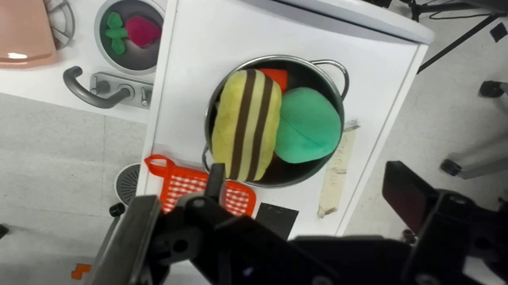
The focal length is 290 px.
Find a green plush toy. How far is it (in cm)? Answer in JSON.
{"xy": [309, 124], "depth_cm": 23.1}
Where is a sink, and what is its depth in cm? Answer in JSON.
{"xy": [98, 40], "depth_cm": 61.7}
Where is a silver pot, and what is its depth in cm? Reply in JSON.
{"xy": [285, 172], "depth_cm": 27.5}
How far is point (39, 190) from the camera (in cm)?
123.3
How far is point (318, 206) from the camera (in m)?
0.34
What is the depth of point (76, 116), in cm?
113.3
